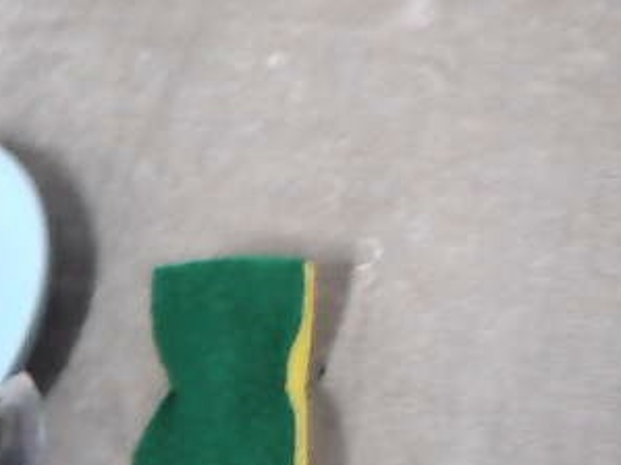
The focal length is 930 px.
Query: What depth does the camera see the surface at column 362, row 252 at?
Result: 40 cm
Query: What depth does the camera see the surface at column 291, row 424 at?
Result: 35 cm
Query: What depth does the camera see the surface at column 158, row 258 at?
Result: 44 cm
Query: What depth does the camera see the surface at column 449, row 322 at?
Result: 38 cm
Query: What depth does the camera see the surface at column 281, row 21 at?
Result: 48 cm
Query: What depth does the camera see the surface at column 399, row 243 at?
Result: 40 cm
